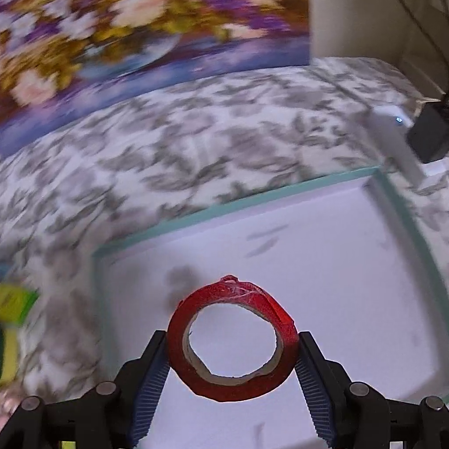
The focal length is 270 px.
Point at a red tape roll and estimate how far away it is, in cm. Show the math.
Pixel: (233, 291)
Opposite edges: (192, 293), (270, 391)
Apparent span = sqrt((270 - 192)^2 + (391 - 293)^2) = 125 px
Physical span ≈ 5.3 cm
Depth = focal length * physical span / apparent span = 270 * 5.3 / 125 = 11.4 cm
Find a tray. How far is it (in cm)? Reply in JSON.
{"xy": [335, 246], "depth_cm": 23.4}
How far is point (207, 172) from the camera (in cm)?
27.7
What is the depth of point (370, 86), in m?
0.32
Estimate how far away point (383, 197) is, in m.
0.23
